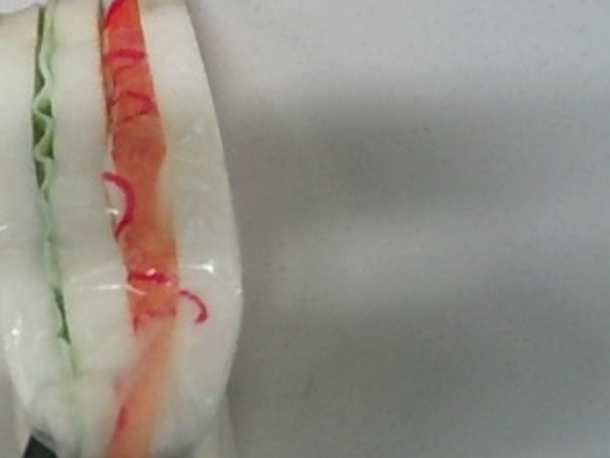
Of the pair the spot at 5,62 and the spot at 483,192, the one farther out is the spot at 483,192.
Given the spot at 242,108 and the spot at 184,170, the farther one from the lens is the spot at 242,108.
The spot at 157,353 lies at roughly 135 millimeters from the camera.
The spot at 600,368 lies at roughly 239 millimeters from the camera.
Seen from the camera, the spot at 448,213 lies at a depth of 219 millimeters.
As the crow flies, the spot at 242,108 to the spot at 448,213 is 62 millimeters.
